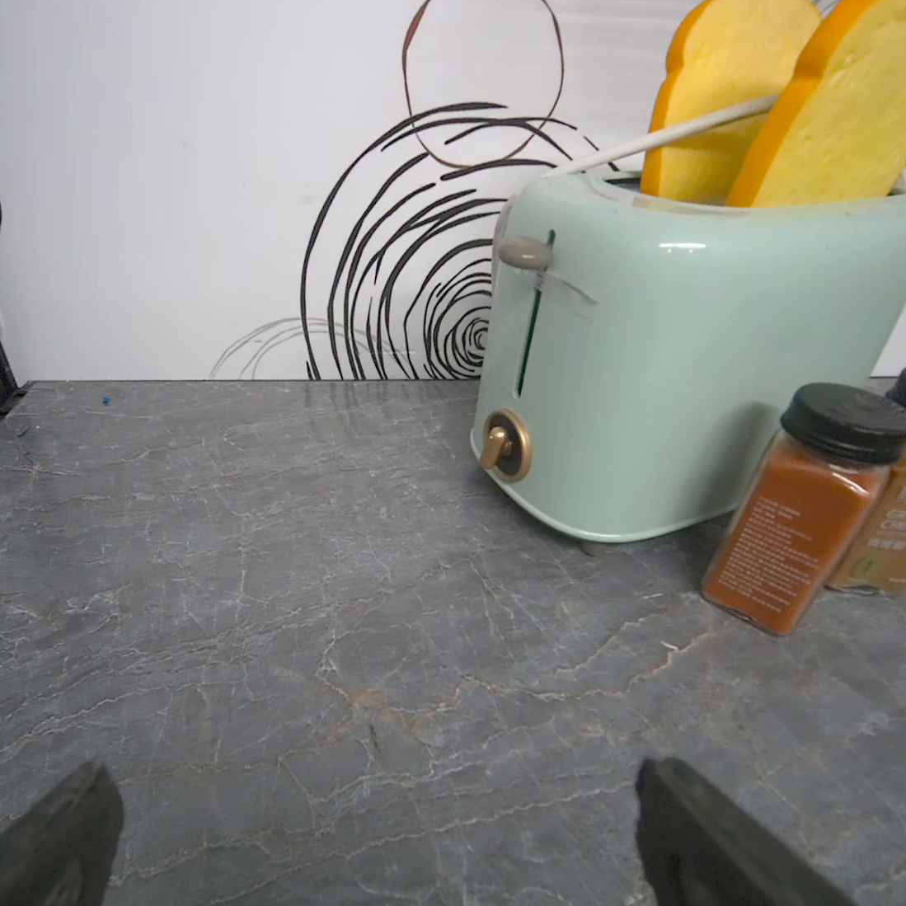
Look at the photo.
The real-world width of the mint toaster is close to 20.6 cm.
Measured from the camera, the mint toaster is 22.8 cm away.
